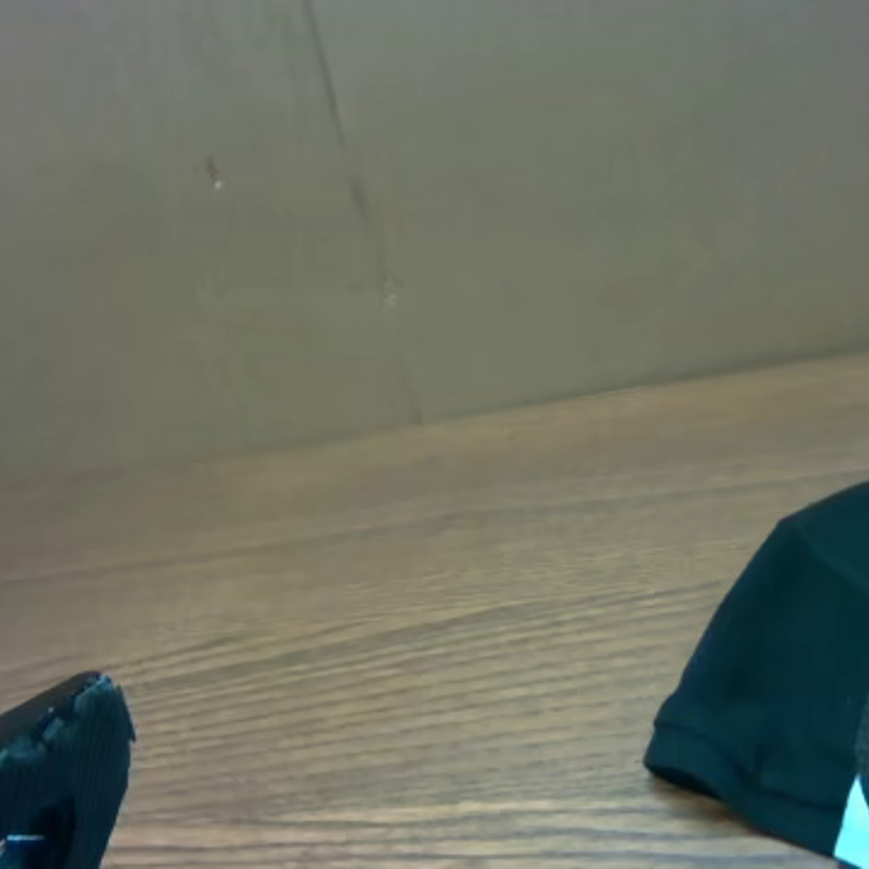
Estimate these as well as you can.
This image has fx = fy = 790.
Q1. Where does the dark garment at <759, 713> sit laterally compared with the fingertips? Tell me briefly.
A1. 102 millimetres to the right to line up with the dark garment at <759, 713>.

Q2. how far forward must the claw go to be level with the dark garment at <759, 713>
Tell me briefly.
A2. 158 millimetres ahead.

